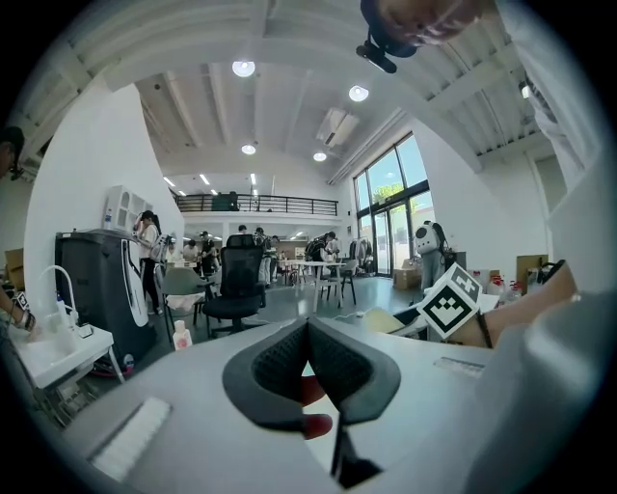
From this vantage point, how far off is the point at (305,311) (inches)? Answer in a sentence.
Measured from the camera, the point at (305,311) is 83.9 inches away.
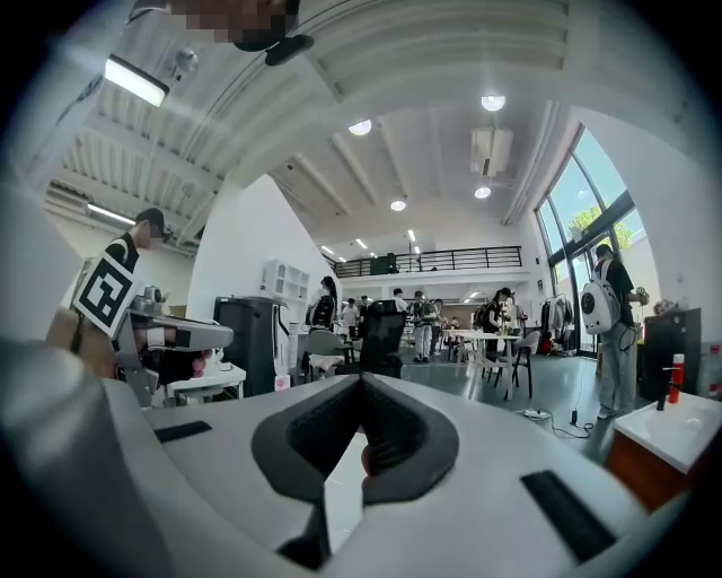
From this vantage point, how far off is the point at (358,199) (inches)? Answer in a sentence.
Measured from the camera, the point at (358,199) is 256.3 inches away.
